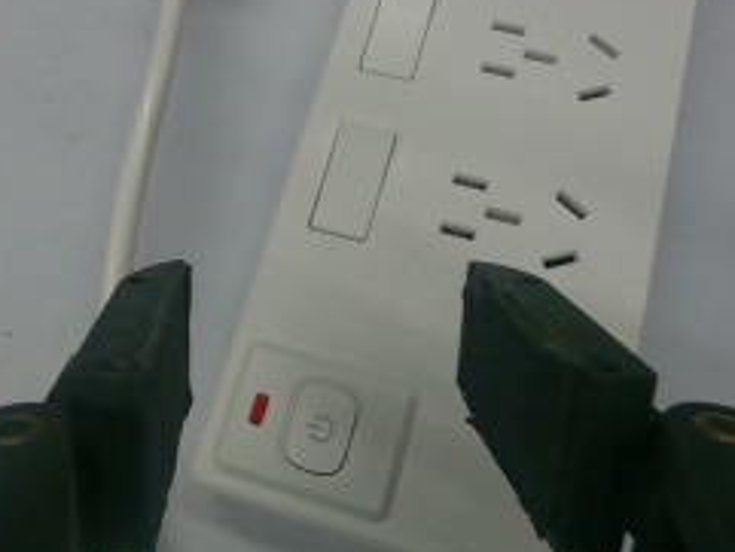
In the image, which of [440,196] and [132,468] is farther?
[440,196]

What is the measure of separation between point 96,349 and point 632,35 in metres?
0.153

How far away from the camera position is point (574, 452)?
0.076 meters

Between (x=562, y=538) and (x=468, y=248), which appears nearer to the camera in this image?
(x=562, y=538)

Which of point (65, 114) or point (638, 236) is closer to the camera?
point (638, 236)

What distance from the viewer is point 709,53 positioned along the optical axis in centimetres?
20.2

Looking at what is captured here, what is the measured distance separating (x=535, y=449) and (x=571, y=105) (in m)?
0.107

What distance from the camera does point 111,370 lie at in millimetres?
69

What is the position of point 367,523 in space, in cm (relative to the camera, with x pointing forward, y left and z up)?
(13.6, 0.0, -5.0)

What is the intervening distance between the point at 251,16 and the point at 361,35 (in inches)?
1.95

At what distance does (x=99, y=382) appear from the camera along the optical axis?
0.067m

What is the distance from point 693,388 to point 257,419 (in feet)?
0.350

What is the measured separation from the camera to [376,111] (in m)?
0.163

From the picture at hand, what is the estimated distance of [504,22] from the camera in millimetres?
172

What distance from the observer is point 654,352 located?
175 millimetres

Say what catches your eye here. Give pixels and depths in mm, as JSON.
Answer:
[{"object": "power button", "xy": [321, 425], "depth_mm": 139}, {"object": "strip", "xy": [474, 215], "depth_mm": 157}]

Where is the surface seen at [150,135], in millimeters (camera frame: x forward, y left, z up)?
(159, 54, 35)

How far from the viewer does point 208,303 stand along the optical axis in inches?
6.81
